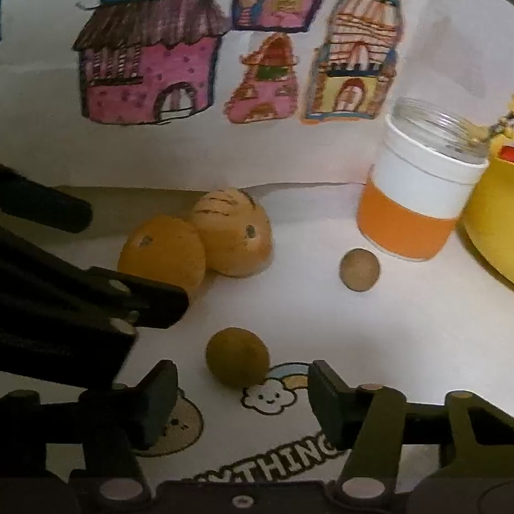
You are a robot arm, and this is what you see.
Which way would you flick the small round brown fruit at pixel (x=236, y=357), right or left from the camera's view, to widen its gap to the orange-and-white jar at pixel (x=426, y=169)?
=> left
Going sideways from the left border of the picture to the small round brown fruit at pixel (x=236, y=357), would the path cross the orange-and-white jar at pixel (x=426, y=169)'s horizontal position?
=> no
